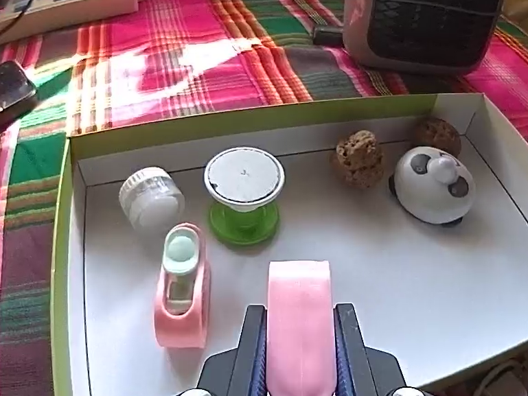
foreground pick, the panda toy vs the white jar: the white jar
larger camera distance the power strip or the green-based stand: the power strip
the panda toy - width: 1.8 in
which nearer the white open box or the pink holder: the pink holder
